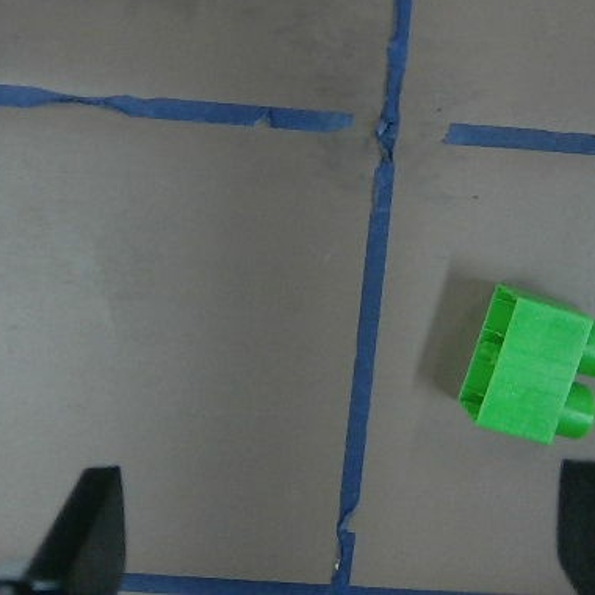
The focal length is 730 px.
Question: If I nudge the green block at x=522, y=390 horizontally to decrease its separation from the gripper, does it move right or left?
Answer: Left.

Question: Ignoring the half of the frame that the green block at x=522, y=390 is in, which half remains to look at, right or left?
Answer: Left.

